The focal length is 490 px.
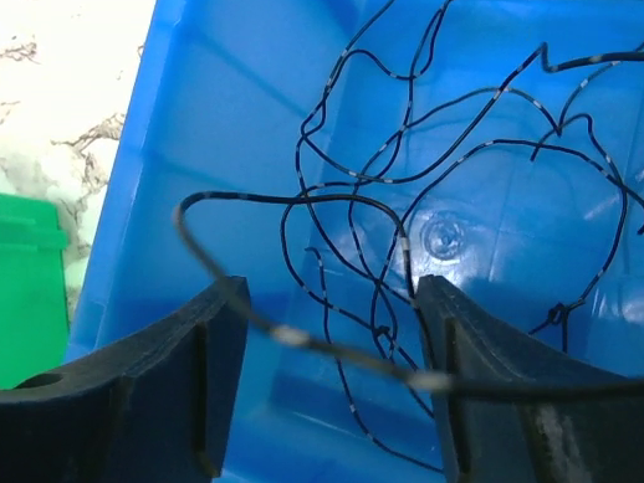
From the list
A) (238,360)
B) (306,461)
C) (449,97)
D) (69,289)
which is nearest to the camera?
(238,360)

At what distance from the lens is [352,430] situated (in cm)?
21.4

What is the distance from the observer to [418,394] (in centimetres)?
20.3

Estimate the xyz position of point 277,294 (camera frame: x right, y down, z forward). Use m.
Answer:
(-0.019, 0.023, 0.218)

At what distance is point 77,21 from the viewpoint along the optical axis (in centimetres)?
30.0

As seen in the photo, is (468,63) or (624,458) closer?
(624,458)

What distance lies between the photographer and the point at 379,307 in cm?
21.2

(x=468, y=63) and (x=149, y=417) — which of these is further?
(x=468, y=63)

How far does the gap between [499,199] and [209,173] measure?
115 millimetres

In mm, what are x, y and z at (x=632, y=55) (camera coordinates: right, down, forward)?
(123, -74, 181)

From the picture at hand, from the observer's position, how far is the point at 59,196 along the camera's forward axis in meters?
0.295

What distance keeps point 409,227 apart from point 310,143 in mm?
57

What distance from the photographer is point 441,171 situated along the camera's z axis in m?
0.206

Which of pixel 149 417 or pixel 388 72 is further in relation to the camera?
pixel 388 72

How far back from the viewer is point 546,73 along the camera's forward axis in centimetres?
19.2

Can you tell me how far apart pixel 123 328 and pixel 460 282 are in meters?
0.128

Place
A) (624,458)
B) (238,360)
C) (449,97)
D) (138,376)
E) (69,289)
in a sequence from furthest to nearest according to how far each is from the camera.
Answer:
1. (69,289)
2. (449,97)
3. (238,360)
4. (138,376)
5. (624,458)

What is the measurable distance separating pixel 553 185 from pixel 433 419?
0.107m

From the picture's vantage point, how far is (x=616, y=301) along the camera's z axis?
0.180m

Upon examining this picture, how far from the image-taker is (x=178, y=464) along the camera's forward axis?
0.090m

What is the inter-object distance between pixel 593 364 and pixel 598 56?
0.122 meters

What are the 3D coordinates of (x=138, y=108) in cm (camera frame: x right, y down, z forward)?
(-5.0, -3.6, 13.5)

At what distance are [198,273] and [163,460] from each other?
8.4 centimetres
